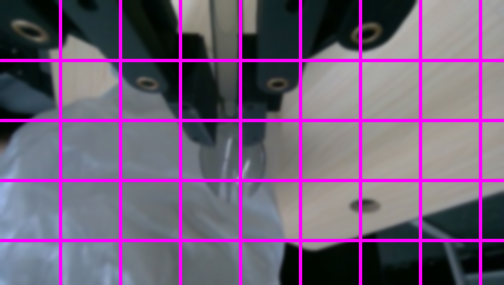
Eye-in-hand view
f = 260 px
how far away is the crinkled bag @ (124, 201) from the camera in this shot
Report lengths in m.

Somewhere near 0.150 m.

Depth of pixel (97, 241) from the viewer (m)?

About 0.137 m.

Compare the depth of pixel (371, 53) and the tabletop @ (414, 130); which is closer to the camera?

It looks like pixel (371, 53) is nearer.

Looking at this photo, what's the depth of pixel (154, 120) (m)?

Close to 0.180 m.

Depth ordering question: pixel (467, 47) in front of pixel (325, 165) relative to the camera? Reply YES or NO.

YES

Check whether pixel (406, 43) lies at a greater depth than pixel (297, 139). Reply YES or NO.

NO

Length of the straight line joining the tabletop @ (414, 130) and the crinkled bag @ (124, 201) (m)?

Around 0.306 m.

